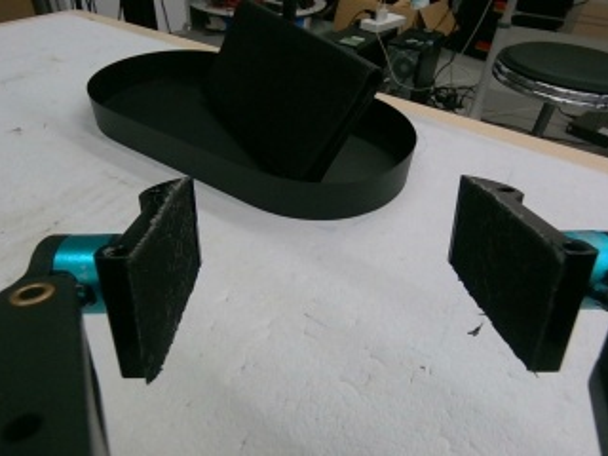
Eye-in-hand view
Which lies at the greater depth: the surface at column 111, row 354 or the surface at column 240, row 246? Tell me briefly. the surface at column 240, row 246
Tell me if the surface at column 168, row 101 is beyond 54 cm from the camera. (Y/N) N.
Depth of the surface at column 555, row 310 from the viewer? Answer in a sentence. It's 8 cm away.
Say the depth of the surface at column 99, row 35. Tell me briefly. 55 cm from the camera.
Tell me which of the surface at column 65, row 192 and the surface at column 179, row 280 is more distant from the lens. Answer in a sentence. It's the surface at column 65, row 192.
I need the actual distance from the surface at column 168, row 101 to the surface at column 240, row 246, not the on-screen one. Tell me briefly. Approximately 22 cm.
